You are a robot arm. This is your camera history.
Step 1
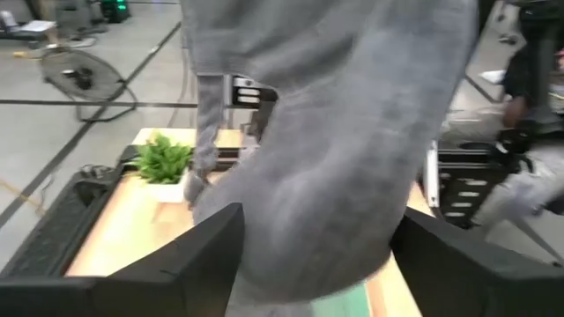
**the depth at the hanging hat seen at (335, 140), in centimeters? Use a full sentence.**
The hanging hat seen at (335, 140) appears at a camera distance of 9.0 cm.

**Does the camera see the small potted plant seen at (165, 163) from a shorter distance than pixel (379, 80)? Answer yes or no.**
No.

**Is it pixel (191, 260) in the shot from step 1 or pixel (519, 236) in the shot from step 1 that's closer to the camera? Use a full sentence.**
For pixel (191, 260) in the shot from step 1 versus pixel (519, 236) in the shot from step 1, closer to the camera is pixel (191, 260) in the shot from step 1.

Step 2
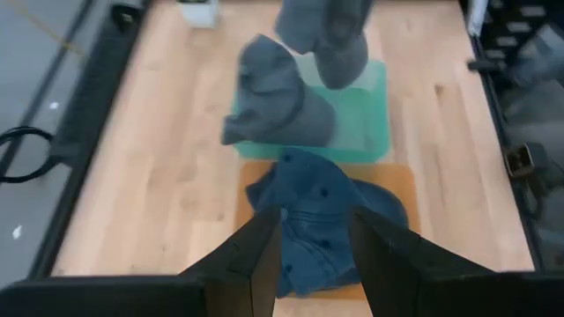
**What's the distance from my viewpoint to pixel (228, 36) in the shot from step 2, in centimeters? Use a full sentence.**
Judging by eye, pixel (228, 36) in the shot from step 2 is 62.8 cm from the camera.

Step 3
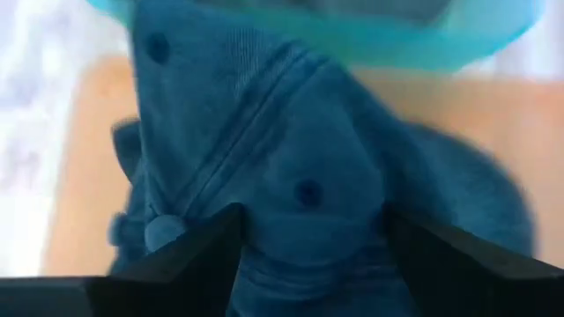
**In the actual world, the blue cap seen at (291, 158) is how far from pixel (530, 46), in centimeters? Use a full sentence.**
The real-world distance between the blue cap seen at (291, 158) and pixel (530, 46) is approximately 22.7 cm.

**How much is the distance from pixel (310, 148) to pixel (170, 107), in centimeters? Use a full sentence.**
A string stretched from pixel (310, 148) to pixel (170, 107) would measure 5.6 cm.

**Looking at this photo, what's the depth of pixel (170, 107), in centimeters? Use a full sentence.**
Judging by eye, pixel (170, 107) is 10.9 cm from the camera.

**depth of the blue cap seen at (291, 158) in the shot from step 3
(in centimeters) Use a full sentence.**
The scene depth at the blue cap seen at (291, 158) in the shot from step 3 is 10.2 cm.

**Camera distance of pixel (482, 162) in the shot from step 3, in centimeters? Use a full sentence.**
The image puts pixel (482, 162) in the shot from step 3 at a depth of 14.5 cm.

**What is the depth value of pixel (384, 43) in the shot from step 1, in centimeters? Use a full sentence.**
The camera is separated from pixel (384, 43) in the shot from step 1 by 8.4 cm.

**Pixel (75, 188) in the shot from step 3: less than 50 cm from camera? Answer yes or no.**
Yes.

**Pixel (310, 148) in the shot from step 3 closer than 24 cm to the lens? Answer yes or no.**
Yes.

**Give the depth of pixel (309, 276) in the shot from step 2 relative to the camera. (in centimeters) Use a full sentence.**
The scene depth at pixel (309, 276) in the shot from step 2 is 30.9 cm.

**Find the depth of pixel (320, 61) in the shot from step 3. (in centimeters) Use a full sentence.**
Pixel (320, 61) in the shot from step 3 appears at a camera distance of 10.4 cm.

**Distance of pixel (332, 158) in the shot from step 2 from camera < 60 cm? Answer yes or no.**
Yes.

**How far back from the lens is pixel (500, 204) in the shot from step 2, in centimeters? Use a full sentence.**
The distance between the lens and pixel (500, 204) in the shot from step 2 is 45.2 cm.

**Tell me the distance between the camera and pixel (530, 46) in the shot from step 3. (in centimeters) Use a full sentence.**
The scene depth at pixel (530, 46) in the shot from step 3 is 21.0 cm.

